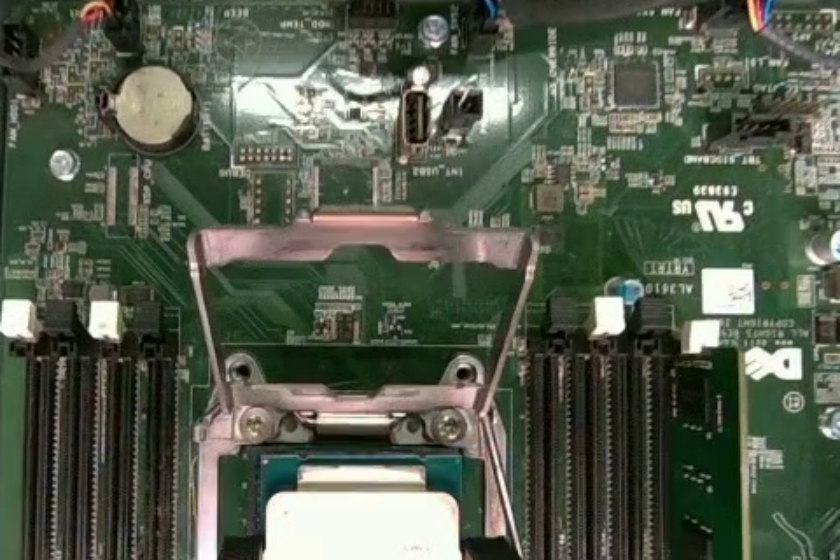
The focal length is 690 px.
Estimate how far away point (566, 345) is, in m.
0.169
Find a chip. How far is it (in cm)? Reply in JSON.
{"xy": [634, 77], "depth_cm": 17.6}
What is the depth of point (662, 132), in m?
0.176
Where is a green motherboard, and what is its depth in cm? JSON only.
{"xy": [685, 168], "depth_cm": 17.5}
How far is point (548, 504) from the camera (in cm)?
16.9
